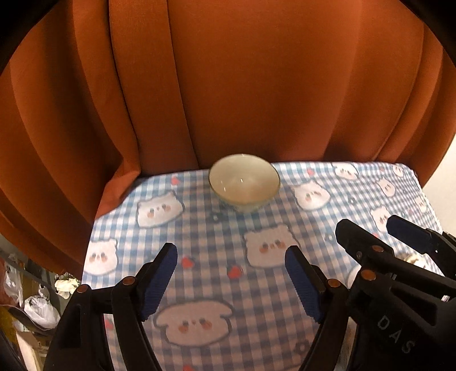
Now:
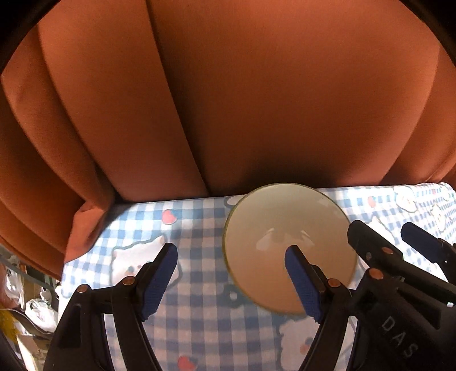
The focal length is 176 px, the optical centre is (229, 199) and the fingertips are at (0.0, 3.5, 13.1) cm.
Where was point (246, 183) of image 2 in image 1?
[221, 155]
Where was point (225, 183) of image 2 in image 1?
[209, 156]
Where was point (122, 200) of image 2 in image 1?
[142, 173]
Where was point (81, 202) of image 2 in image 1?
[114, 172]
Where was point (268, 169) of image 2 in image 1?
[234, 147]
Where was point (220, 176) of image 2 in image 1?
[205, 150]
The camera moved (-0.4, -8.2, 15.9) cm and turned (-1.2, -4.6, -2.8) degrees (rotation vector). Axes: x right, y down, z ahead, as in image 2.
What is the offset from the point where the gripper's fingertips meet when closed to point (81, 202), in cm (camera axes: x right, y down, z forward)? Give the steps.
Same point in image 1: (114, 172)
Lens distortion: too large to triangulate
Depth by eye ≈ 19.4 cm
Right of the camera ≈ -22.3 cm
Down from the camera ≈ 0.5 cm
From the fingertips = (right, down, depth) − fingertips = (-22.3, 0.5, 19.4) − (0.0, 3.5, 13.1) = (-22.3, -3.0, 6.3) cm
Is that point where the fingertips would close? no
